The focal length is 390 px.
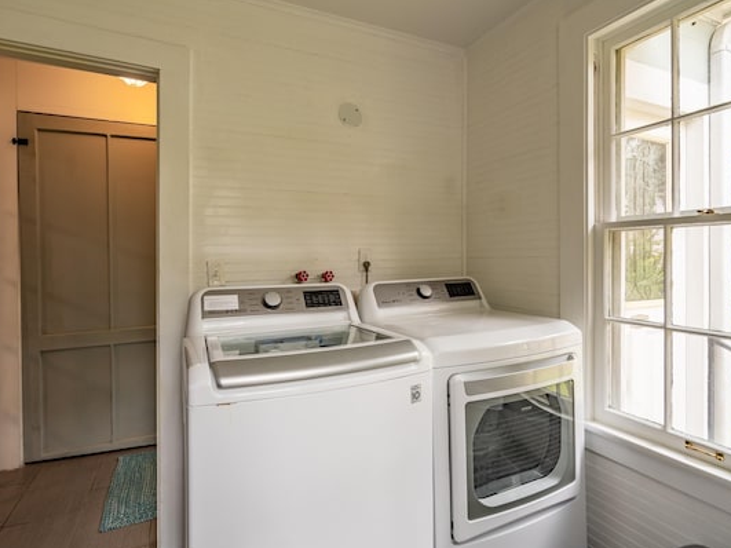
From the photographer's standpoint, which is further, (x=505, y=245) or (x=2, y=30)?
(x=505, y=245)

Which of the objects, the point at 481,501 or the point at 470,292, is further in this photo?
the point at 470,292

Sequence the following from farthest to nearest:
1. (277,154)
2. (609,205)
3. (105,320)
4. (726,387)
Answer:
(105,320)
(277,154)
(609,205)
(726,387)

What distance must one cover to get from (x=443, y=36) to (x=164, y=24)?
143cm

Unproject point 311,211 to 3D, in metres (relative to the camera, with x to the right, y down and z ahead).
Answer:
(-0.27, -0.32, 2.01)

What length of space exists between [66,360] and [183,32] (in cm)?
217

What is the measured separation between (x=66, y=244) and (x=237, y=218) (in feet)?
5.01

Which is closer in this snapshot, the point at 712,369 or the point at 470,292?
the point at 712,369

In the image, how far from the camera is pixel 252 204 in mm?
1891

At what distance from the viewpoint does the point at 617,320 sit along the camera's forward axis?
1568mm

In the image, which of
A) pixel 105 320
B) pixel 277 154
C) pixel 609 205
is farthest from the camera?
pixel 105 320

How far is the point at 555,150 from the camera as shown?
1761 millimetres

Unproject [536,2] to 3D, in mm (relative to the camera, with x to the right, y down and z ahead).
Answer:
(813, -1293, 1829)

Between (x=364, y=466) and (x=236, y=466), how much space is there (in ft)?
1.19

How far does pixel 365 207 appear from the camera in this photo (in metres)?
2.13

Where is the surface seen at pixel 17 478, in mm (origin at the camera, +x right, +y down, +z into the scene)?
(-2026, 1189, 2356)

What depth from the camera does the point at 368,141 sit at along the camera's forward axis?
2129 millimetres

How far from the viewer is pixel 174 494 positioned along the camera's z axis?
1688mm

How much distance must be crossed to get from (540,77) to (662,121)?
0.62 m

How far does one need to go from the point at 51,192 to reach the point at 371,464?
268cm

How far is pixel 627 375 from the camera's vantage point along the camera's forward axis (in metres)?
1.58

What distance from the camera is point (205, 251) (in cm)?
181

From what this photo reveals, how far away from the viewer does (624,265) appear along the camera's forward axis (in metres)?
1.58
